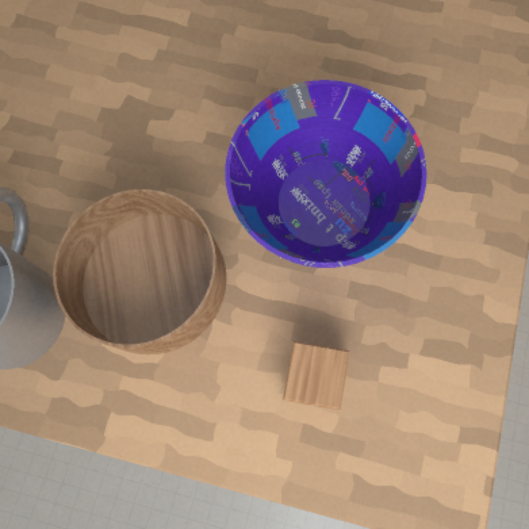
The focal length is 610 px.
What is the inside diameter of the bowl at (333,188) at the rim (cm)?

about 13 centimeters

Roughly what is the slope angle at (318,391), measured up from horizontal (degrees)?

about 0 degrees

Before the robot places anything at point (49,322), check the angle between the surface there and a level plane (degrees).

about 87 degrees

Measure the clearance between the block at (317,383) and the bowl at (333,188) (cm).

about 5 centimeters

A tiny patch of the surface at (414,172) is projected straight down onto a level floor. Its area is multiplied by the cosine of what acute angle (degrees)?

about 74 degrees

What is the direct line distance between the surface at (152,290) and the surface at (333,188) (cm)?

about 16 centimeters

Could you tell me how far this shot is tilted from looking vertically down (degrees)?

about 14 degrees

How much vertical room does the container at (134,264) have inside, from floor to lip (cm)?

about 5 centimeters

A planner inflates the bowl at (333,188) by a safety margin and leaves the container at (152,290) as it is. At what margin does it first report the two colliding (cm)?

about 2 centimeters

